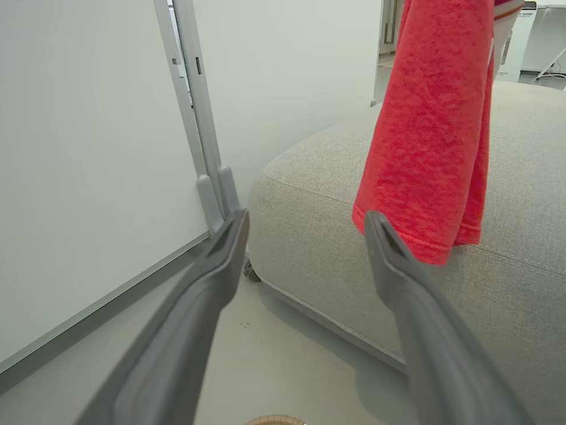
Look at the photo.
From the viewpoint of this photo, the surface at x=264, y=79 is 79 centimeters away.
Of the surface at x=117, y=99 and the surface at x=442, y=74, the lower depth value goes to the surface at x=442, y=74.
Along the camera's viewing axis, the surface at x=305, y=116 is 98 centimeters out.
The distance from the camera to the surface at x=121, y=169 comes out to 57 centimeters.
